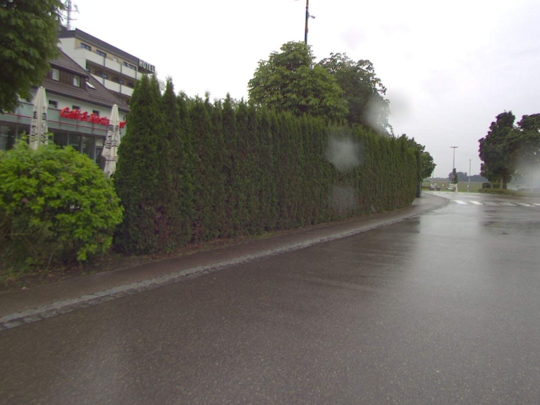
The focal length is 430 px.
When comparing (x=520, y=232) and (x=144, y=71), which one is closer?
(x=144, y=71)

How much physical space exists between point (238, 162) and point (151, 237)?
2.65m

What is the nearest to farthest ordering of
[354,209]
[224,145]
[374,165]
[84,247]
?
[84,247], [224,145], [354,209], [374,165]

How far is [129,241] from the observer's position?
7.17 m

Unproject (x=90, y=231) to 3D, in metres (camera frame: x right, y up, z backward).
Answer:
(-2.55, -0.40, -6.09)

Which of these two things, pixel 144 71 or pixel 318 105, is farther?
pixel 318 105

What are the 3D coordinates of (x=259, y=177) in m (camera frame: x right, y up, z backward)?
(-0.24, 0.54, -9.93)

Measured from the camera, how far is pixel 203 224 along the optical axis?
8.40m

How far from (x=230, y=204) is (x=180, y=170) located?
165cm

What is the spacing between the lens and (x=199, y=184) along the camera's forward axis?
8.19 meters

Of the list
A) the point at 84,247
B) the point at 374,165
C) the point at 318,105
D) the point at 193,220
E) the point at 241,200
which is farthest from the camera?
the point at 318,105

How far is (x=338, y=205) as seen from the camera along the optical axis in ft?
44.8

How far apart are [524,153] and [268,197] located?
34609 mm

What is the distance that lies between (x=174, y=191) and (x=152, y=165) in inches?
24.1

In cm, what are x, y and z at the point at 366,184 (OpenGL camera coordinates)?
(339, 62, -1519)

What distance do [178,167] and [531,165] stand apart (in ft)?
124

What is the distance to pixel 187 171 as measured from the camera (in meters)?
7.92

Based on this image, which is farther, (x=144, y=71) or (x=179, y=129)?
(x=179, y=129)

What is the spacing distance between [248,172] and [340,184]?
4857mm

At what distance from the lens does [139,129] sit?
712 centimetres

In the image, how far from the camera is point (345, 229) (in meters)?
11.3

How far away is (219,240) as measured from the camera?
346 inches

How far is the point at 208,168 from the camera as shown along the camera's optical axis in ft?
27.6
